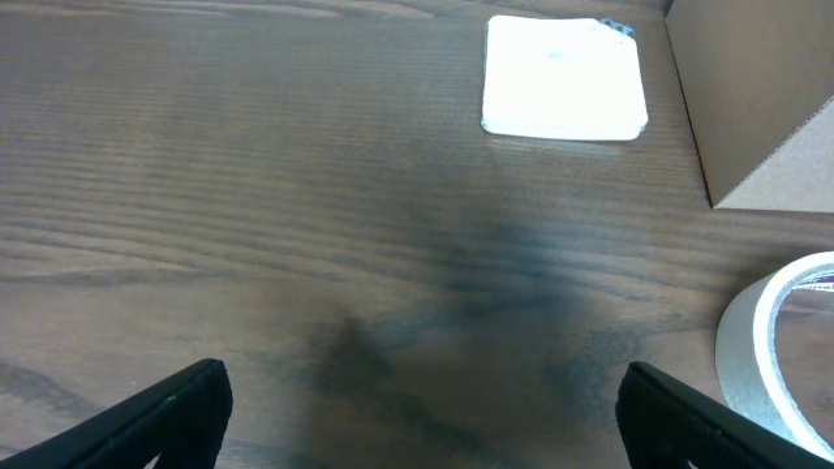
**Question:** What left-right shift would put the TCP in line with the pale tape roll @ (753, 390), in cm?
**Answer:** 11.4cm right

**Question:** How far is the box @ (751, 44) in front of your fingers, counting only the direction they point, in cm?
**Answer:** 12.2cm

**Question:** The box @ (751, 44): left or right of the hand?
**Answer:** right

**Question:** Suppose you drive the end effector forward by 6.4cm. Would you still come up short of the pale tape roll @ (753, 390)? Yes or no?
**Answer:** no

